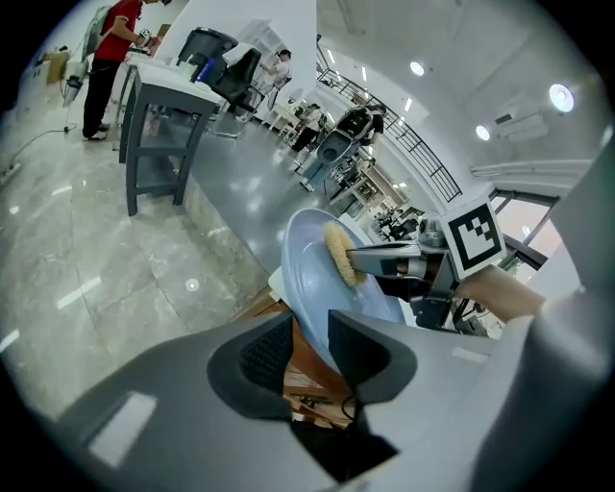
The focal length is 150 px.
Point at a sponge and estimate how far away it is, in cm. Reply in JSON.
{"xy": [339, 253], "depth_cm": 19.0}
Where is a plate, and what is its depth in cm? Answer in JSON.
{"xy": [312, 279], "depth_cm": 14.0}
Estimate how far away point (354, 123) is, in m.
1.352
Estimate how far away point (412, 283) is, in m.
0.162
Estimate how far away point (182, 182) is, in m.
0.736
